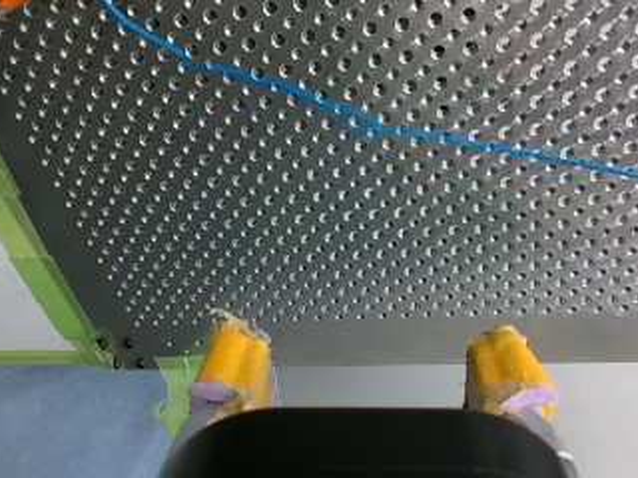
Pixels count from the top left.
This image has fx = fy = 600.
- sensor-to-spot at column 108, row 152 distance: 0.473 meters
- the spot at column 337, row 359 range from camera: 0.577 meters
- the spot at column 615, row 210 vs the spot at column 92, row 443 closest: the spot at column 615, row 210
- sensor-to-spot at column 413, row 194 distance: 0.445 meters
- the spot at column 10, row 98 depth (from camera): 0.460 meters
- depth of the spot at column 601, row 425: 0.889 meters
